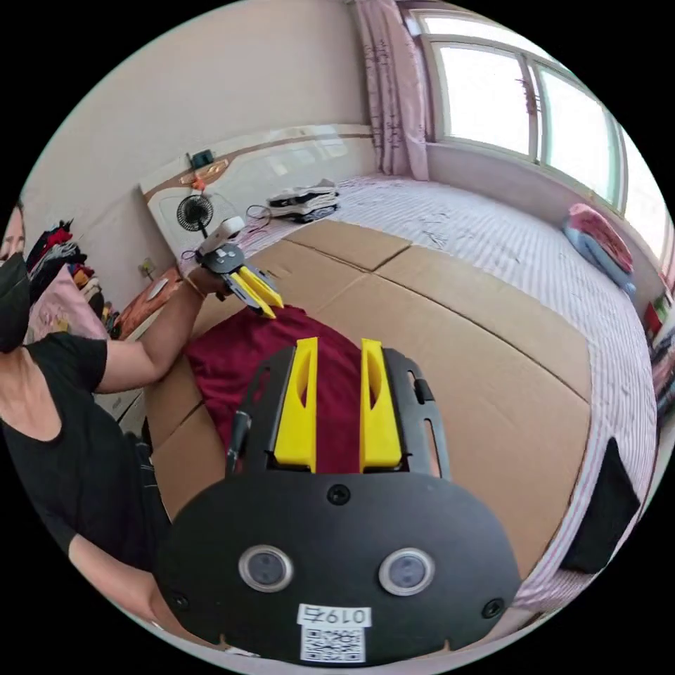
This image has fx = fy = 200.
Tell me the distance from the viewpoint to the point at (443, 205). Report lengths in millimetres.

The depth is 1339 millimetres.

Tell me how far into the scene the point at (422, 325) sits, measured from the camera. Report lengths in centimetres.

The depth is 55.5 centimetres.

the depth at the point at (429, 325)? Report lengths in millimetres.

Close to 552 millimetres.

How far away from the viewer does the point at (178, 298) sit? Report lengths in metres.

That's 0.536 metres.

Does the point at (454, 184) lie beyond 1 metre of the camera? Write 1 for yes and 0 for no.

1

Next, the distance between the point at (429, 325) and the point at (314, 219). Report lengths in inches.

~49.6 inches

